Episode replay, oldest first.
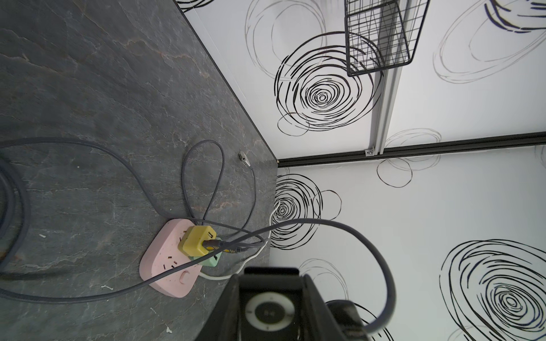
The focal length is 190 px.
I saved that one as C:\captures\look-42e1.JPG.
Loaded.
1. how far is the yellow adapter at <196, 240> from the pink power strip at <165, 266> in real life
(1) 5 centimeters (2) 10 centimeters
1
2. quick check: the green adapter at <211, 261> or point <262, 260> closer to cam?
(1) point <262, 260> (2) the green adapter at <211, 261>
2
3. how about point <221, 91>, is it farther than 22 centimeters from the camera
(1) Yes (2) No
1
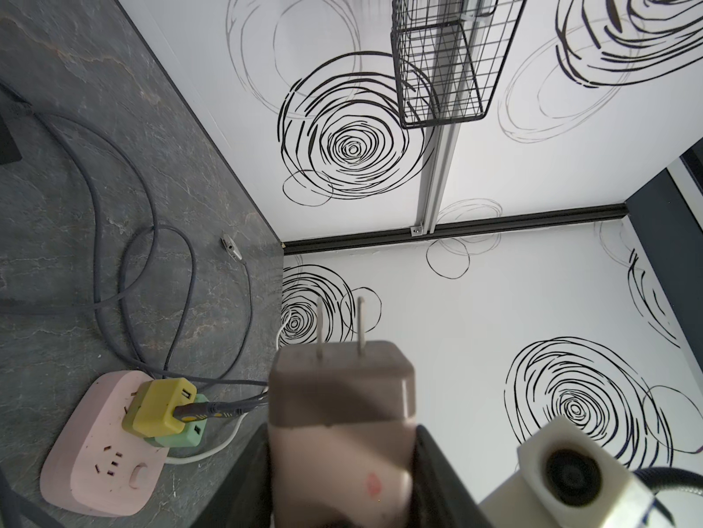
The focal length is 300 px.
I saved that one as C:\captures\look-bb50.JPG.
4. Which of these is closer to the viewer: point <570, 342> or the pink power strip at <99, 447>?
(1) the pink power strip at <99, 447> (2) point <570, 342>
1
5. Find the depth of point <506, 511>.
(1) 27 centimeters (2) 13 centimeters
2
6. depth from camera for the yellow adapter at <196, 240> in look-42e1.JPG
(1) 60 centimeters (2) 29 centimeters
2
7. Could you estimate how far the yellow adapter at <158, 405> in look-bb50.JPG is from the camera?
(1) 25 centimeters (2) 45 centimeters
1
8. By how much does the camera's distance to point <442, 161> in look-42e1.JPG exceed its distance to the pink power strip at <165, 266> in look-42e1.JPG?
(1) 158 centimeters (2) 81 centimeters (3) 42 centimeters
3
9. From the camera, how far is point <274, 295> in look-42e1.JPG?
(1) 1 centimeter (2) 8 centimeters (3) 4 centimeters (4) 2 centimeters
2
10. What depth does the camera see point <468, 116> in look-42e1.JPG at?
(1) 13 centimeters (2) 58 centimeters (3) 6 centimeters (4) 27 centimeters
2
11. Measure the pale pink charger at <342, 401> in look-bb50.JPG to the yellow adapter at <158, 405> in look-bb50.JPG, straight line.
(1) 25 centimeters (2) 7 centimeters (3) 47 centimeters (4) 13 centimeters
1
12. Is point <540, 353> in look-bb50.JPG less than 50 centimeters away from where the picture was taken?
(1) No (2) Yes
1
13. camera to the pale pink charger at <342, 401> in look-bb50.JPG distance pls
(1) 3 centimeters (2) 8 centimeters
2
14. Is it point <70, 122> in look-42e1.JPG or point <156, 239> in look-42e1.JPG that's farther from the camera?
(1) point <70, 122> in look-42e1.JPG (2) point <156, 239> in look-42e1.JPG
2
